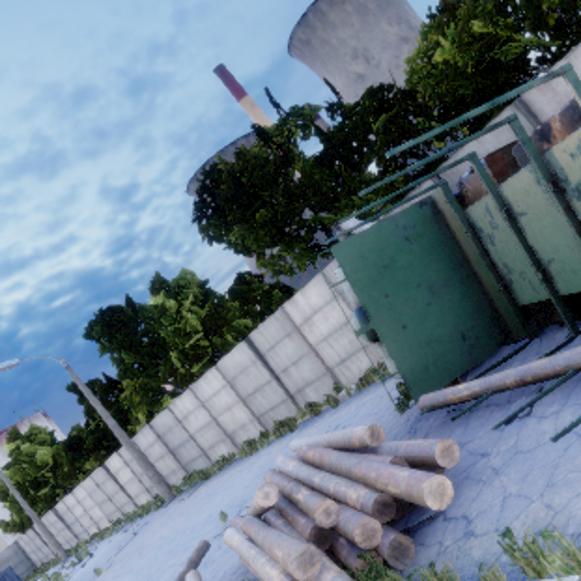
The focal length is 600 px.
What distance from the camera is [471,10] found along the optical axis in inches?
532

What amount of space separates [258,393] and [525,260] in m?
16.9

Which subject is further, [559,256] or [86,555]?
[86,555]

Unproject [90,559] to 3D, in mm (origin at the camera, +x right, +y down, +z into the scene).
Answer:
(-10575, 14562, 36276)

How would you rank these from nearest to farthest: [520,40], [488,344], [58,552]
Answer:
1. [488,344]
2. [520,40]
3. [58,552]

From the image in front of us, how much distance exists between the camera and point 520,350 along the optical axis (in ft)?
33.9

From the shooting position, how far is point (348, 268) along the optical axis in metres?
11.2

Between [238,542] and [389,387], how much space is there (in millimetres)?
6697

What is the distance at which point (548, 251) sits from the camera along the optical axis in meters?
8.68

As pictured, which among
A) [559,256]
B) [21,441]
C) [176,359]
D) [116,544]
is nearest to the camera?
[559,256]

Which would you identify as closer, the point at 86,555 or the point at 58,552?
the point at 86,555

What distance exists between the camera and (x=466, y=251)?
37.1 ft

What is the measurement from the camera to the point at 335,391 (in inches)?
841

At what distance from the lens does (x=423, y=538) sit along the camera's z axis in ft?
23.9

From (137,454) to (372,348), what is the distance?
17.4 metres

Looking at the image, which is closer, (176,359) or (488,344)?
(488,344)

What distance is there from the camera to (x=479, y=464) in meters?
7.81

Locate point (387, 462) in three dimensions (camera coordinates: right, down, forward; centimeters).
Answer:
(138, 233, 834)

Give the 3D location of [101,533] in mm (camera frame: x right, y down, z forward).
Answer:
(-12630, 16629, 45656)

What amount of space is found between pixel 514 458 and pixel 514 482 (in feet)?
1.78

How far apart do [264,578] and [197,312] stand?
21990 mm

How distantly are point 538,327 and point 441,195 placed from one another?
3067 millimetres

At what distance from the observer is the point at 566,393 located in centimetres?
755
